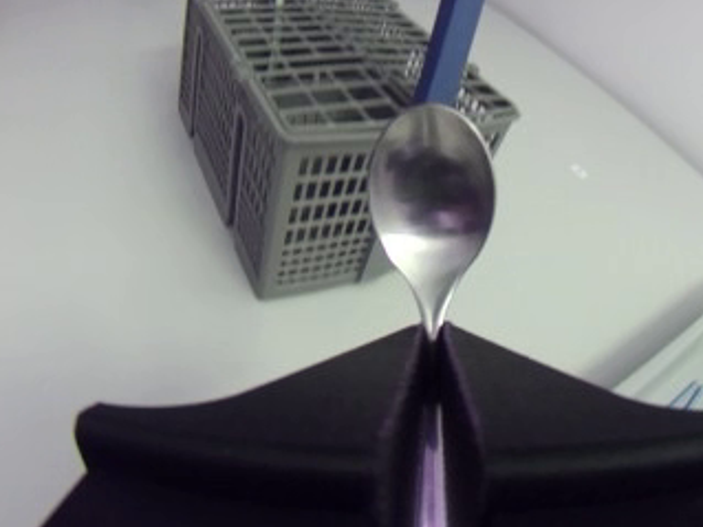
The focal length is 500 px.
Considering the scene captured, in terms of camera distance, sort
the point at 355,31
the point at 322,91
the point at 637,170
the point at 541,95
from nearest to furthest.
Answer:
the point at 322,91, the point at 355,31, the point at 637,170, the point at 541,95

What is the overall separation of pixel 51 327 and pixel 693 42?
79.1cm

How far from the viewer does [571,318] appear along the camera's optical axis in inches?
13.30

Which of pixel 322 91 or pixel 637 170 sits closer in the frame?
pixel 322 91

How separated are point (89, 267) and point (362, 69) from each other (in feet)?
0.651

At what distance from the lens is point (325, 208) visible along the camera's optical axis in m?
0.245

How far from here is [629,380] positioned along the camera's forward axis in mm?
247

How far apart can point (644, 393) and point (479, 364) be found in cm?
29.2

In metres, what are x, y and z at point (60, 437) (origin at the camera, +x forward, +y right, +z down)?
(0.207, -0.146, 0.088)

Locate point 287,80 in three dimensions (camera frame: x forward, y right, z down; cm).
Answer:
(23.1, -3.3, -8.7)

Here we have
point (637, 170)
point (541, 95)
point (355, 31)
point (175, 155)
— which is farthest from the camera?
point (541, 95)

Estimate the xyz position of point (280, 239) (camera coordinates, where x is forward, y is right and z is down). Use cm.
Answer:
(24.7, -3.5, -1.2)

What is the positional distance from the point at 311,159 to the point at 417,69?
9.8cm

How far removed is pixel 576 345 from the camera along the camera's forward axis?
12.64 inches

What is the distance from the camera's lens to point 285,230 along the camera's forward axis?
24.4cm

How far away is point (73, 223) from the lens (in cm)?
29.2

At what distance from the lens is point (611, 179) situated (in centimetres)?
49.2

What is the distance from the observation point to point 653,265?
404 mm

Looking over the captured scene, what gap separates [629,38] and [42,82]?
0.779 m

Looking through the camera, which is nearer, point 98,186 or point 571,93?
point 98,186

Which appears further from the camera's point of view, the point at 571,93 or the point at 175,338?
the point at 571,93

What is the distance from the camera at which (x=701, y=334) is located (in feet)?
0.906

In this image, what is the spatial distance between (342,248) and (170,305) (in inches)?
4.14
